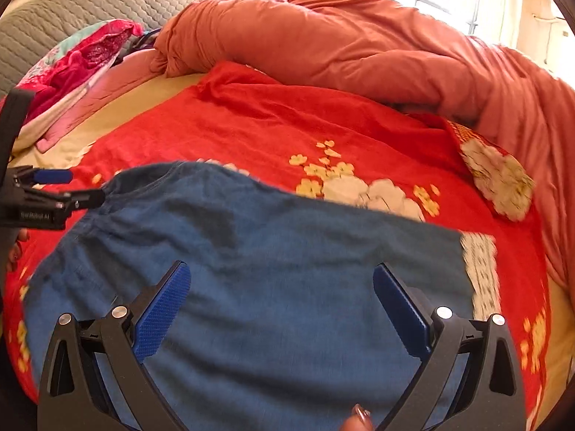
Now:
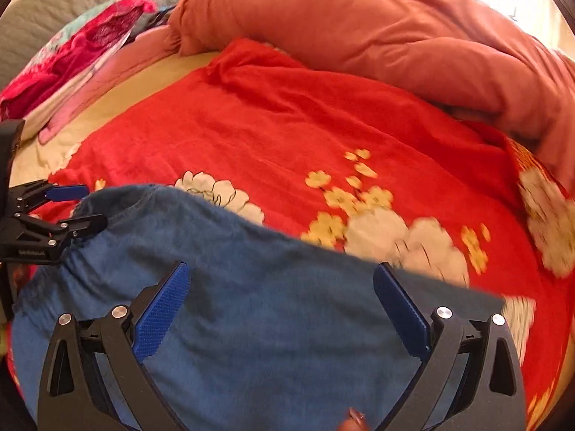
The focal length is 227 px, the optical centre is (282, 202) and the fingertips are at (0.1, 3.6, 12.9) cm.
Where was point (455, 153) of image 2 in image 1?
[403, 137]
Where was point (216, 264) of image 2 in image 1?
[235, 205]
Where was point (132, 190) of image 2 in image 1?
[158, 167]
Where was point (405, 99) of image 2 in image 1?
[360, 102]
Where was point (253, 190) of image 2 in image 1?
[252, 168]
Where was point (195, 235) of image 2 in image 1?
[219, 188]
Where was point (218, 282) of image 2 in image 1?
[238, 218]
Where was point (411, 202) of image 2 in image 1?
[369, 171]
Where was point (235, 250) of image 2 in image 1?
[248, 197]
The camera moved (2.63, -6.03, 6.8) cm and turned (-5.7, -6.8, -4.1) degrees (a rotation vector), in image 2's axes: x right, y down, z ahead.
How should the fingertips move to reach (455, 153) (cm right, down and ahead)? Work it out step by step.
Same point in image 1: (403, 137)
Lens distortion: significant, but it mostly cancels in the depth
With the camera's turn undone = (403, 137) rotated by (5.7, 6.8, 4.1) degrees = (451, 117)
Disparity in y = 117 - 153 = -36 px
Pixels from centre = 117 - 202 = -85 px
Depth = (focal length × move down - pixels from centre × move ahead) / disparity = (227 × (-6.03) - (-85) × 6.8) / (-36) = (-1368.81 - (-578)) / (-36) = -790.81 / (-36) = 22.0 cm
Right of the camera ≈ 22.0 cm
Down from the camera ≈ -6.2 cm
Offset = (right, down, depth) - fingertips = (22.0, -6.2, 22.0) - (0.1, 3.6, 12.9) = (21.9, -9.8, 9.1) cm
If I closed now, would that point be between the fingertips? no
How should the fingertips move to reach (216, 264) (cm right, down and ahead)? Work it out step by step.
Same point in image 1: (235, 205)
Lens distortion: small
With the camera's turn undone = (235, 205) rotated by (5.7, 6.8, 4.1) degrees = (263, 180)
Disparity in y = 180 - 264 = -84 px
Pixels from centre = 180 - 202 = -22 px
Depth = (focal length × move down - pixels from centre × move ahead) / disparity = (227 × (-6.03) - (-22) × 6.8) / (-84) = (-1368.81 - (-149.6)) / (-84) = -1219.21 / (-84) = 14.5 cm
Right of the camera ≈ -4.5 cm
Down from the camera ≈ 4.2 cm
Offset = (right, down, depth) - fingertips = (-4.5, 4.2, 14.5) - (0.1, 3.6, 12.9) = (-4.6, 0.6, 1.6) cm
If I closed now, would that point be between the fingertips? maybe
